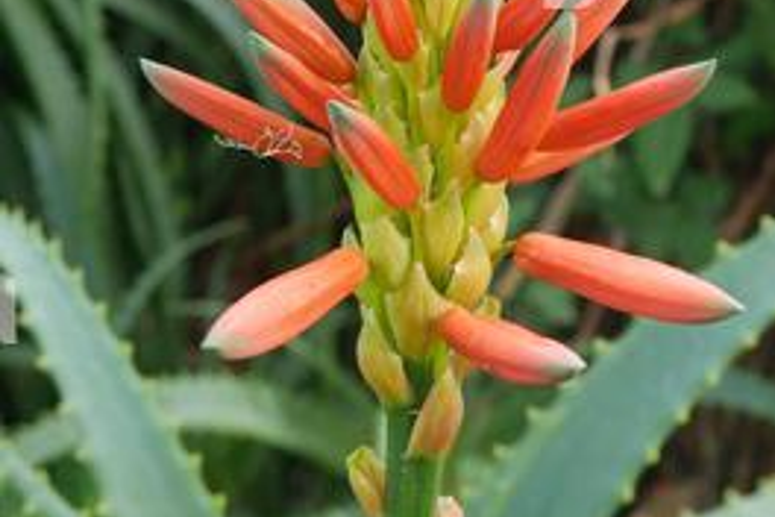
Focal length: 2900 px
Question: depth from camera for the orange flower bud at <623, 280>
Answer: 482 mm

Question: From the camera, how far is the surface at <406, 398>?
Answer: 504 mm

Question: Could you estimate how far the surface at <400, 192> is from the camera?
Answer: 494 mm

Question: Is the unopened bud at <438, 418> less than 280 mm out from the lens?
Answer: no

Question: How far apart are the green stem at <409, 497> and the unopened bud at <438, 418> in real space, point to point?
Answer: 20 mm

Question: Range to the green stem at <409, 497>?
Answer: 508 mm

